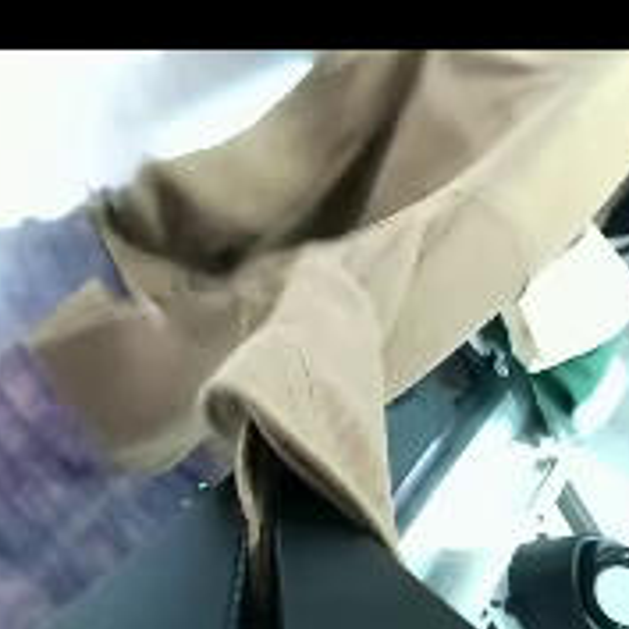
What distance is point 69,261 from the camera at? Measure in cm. about 58.8cm
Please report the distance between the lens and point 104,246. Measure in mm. about 610mm
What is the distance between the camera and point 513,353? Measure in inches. about 34.7in
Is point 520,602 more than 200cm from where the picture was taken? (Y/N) N
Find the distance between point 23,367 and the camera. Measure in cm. about 54.1cm
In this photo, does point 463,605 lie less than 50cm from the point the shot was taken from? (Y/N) N
